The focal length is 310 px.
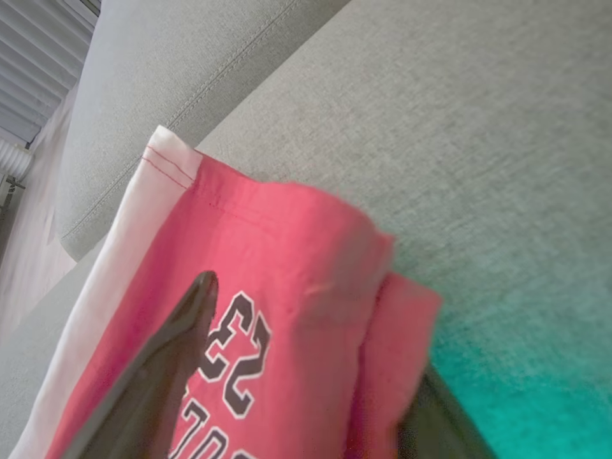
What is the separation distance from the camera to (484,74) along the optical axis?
0.109 metres

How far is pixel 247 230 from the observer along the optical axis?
122 mm

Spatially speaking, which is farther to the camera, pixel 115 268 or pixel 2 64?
pixel 2 64

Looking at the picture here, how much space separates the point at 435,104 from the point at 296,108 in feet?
0.233

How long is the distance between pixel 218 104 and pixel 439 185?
315 mm

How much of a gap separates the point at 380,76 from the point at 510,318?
0.105m

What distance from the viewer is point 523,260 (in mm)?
79

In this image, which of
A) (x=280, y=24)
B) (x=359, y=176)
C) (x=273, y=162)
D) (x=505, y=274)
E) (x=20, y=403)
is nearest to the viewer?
(x=505, y=274)

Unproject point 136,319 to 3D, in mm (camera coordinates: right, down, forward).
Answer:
(-70, 37, 122)

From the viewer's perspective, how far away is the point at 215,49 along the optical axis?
1.127ft

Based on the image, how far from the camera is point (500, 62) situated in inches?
4.25

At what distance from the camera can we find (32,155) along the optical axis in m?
2.736

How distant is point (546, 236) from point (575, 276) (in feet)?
0.037

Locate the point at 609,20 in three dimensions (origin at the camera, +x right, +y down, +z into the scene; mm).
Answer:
(86, -59, 95)

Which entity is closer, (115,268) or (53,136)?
(115,268)

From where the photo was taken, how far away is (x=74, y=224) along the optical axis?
0.411m

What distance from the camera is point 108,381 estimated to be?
0.115m

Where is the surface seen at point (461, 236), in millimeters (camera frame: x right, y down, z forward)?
(42, 2, 89)

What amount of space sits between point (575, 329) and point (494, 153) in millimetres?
50

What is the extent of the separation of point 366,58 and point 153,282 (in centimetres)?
13.6

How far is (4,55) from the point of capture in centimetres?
254.2

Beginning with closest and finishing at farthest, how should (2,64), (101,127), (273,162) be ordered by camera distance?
(273,162), (101,127), (2,64)

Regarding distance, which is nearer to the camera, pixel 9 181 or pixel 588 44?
pixel 588 44
